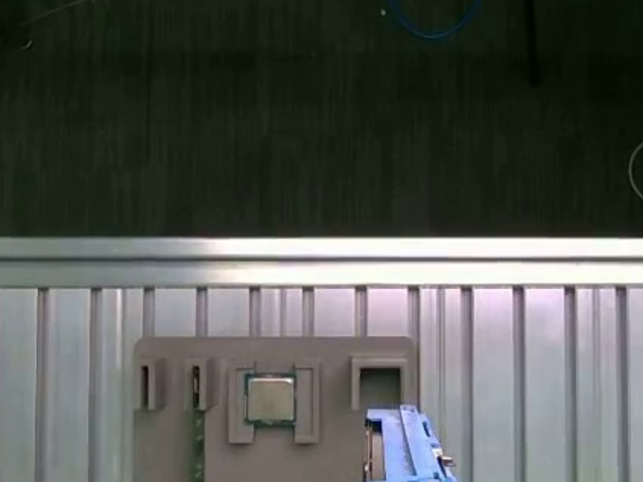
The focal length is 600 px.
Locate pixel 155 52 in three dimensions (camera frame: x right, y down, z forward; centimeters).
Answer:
(-34.9, -39.8, 133.6)

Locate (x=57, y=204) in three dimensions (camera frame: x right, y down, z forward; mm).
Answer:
(-550, -74, 1312)

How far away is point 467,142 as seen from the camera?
4.191 ft

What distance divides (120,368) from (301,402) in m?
0.14

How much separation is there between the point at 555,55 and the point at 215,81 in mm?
736

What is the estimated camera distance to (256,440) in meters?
0.43

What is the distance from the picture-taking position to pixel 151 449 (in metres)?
0.44

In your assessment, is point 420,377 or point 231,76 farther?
point 231,76

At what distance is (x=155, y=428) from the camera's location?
440 mm

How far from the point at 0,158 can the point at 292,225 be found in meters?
0.63

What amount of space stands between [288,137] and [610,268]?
0.94 meters

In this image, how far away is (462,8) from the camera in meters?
1.31

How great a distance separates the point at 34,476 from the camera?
1.475ft

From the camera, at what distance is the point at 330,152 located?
1.29 metres

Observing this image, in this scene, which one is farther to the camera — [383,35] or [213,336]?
[383,35]

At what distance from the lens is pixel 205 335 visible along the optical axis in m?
0.45

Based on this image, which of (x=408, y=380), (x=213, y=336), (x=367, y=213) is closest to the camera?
(x=408, y=380)
